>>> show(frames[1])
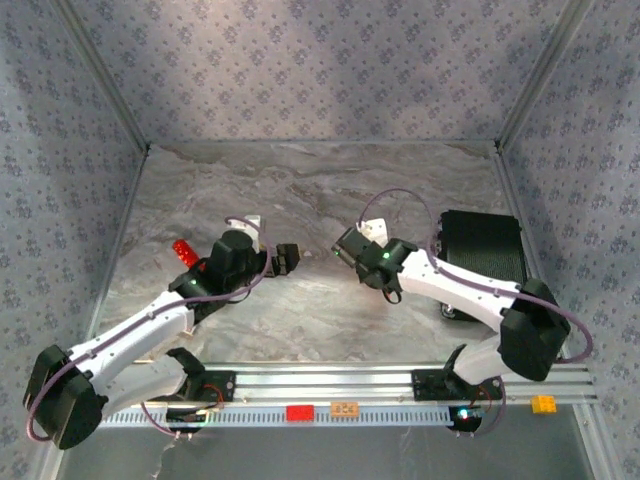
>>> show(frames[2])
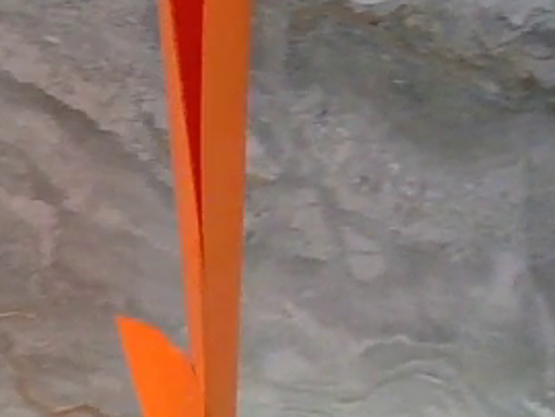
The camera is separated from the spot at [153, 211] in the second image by 8.4 in.
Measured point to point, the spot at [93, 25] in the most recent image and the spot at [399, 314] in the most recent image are 4.6 in apart.
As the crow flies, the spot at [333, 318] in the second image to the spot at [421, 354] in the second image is 1.1 in.
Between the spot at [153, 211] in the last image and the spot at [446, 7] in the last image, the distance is 4.4 in.
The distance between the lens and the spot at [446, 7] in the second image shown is 9.9 in.
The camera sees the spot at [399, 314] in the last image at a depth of 9.3 in.
